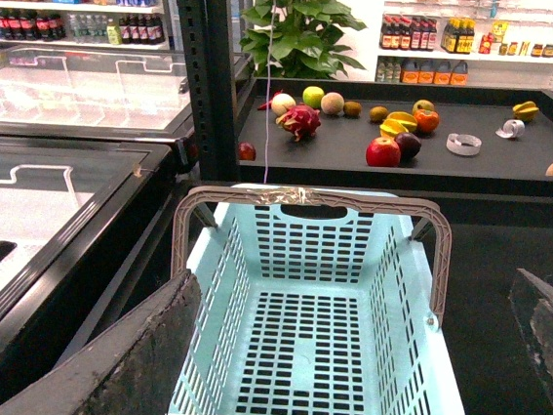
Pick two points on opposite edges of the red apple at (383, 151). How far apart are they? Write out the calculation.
True size: about 9.6 cm
Edge pixels: (366, 151), (400, 151)
Size in the image = 400 - 366 = 34 px
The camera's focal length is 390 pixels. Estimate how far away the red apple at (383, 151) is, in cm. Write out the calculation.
Distance = focal length * true size / size in the image = 390 * 9.6 / 34 = 110.1 cm
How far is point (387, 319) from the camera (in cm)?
55.9
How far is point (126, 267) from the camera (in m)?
0.663
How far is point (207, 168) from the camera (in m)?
0.893
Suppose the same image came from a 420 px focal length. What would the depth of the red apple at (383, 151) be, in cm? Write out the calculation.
Distance = focal length * true size / size in the image = 420 * 9.6 / 34 = 118.6 cm
